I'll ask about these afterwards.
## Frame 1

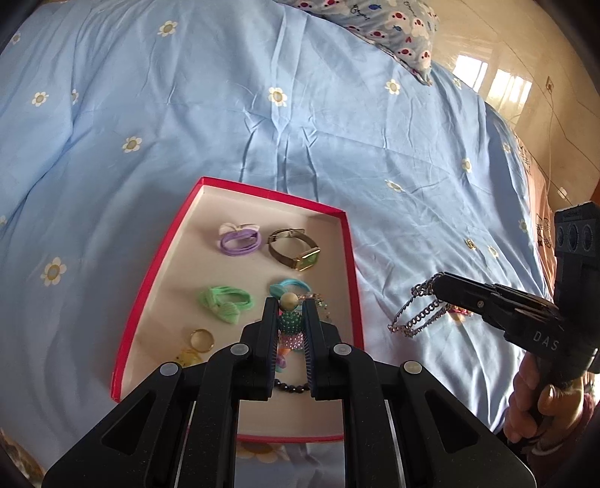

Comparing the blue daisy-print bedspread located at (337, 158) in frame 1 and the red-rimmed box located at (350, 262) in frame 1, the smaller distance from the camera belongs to the red-rimmed box.
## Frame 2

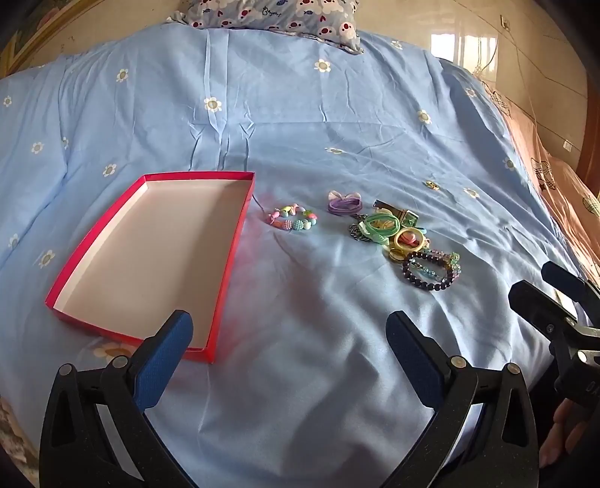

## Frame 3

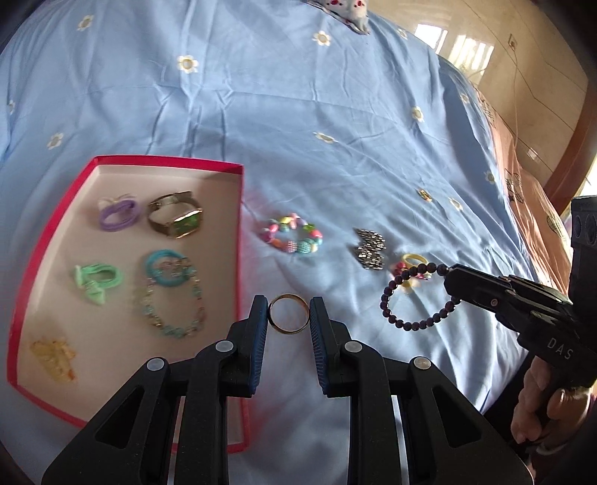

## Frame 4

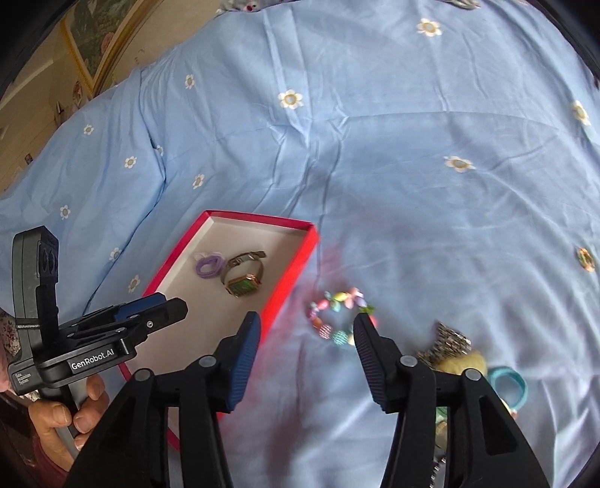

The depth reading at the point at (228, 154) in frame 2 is 48.7 cm.
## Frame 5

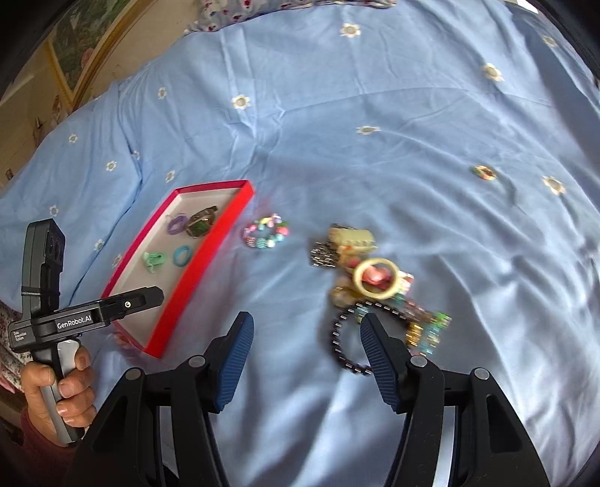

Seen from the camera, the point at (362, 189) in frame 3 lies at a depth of 32.5 cm.
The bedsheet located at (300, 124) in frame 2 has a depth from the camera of 52.5 cm.
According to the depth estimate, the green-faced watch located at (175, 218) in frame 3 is 19.5 cm from the camera.
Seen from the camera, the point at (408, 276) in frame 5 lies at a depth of 17.9 cm.
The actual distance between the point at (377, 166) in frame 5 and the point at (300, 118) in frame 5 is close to 26.9 cm.
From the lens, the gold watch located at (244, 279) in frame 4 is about 24.3 cm away.
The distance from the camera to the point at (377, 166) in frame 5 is 28.6 cm.
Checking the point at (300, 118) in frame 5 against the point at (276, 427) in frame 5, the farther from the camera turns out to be the point at (300, 118) in frame 5.
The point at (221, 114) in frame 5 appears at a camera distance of 48.3 cm.
